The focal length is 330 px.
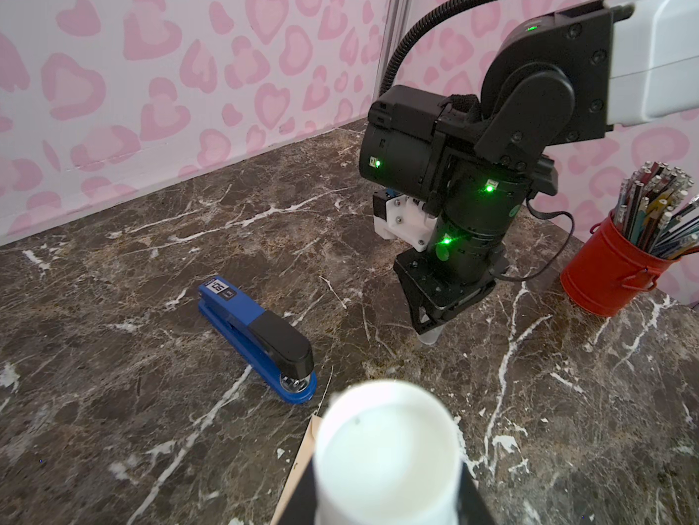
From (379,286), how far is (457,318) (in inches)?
4.14

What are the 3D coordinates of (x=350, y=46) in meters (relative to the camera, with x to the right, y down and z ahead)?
(0.004, -0.391, 0.636)

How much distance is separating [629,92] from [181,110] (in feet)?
1.698

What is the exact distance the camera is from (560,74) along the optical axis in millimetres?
161

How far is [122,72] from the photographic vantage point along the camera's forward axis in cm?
41.9

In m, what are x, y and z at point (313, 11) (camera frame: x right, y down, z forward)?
(-0.056, -0.386, 0.544)

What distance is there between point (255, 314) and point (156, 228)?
21.1 centimetres

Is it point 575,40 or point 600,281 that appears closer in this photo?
point 575,40

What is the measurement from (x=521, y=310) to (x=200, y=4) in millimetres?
559

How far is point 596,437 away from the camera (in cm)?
33.4

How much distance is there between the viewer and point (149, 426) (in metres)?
0.302

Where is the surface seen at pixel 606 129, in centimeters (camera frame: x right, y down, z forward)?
(14.5, -7.0, 17.1)

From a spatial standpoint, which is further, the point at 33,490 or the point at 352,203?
the point at 352,203

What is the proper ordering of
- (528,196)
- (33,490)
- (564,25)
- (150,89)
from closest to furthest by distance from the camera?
1. (564,25)
2. (528,196)
3. (33,490)
4. (150,89)

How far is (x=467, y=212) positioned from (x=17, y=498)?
0.374 m

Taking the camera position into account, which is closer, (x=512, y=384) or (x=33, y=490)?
(x=33, y=490)

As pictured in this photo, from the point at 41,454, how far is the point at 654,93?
1.523 ft

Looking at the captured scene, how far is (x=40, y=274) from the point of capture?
0.384 metres

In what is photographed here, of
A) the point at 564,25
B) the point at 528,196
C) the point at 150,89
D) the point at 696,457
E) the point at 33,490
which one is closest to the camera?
the point at 564,25

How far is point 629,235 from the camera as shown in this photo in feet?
1.221

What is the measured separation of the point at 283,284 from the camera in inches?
16.23

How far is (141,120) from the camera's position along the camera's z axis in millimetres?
463

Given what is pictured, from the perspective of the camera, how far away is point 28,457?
0.281 m
